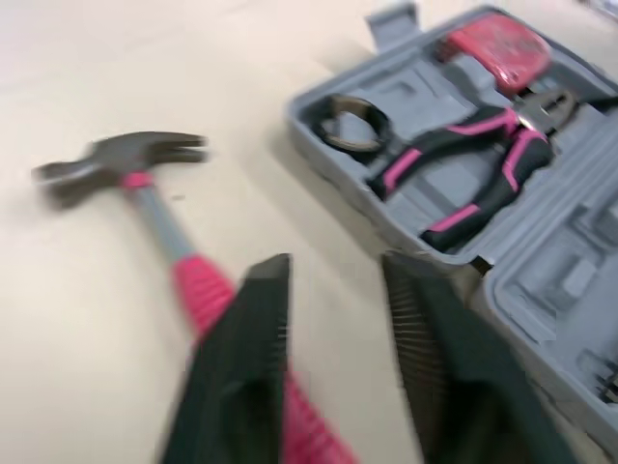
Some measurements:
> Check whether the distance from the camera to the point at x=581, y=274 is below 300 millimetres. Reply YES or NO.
YES.
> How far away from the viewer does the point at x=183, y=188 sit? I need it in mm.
203 millimetres.
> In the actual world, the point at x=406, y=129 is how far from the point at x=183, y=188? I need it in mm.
131 millimetres.
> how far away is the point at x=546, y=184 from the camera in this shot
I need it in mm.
202 millimetres.
